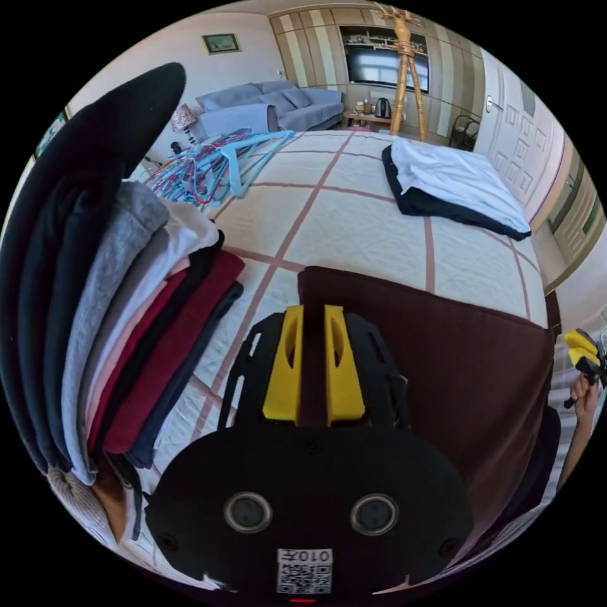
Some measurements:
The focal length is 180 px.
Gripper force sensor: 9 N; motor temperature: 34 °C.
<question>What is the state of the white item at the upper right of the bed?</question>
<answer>Folded, lying flat</answer>
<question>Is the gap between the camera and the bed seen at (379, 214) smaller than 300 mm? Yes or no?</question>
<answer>Yes</answer>
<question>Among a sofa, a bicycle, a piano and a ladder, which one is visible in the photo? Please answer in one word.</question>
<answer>Sofa</answer>
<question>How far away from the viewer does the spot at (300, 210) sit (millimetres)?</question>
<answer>About 264 mm</answer>
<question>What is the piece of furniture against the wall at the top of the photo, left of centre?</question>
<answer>It is a grey sofa with cushions.</answer>
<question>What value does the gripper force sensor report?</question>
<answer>The gripper force sensor reports 9 N.</answer>
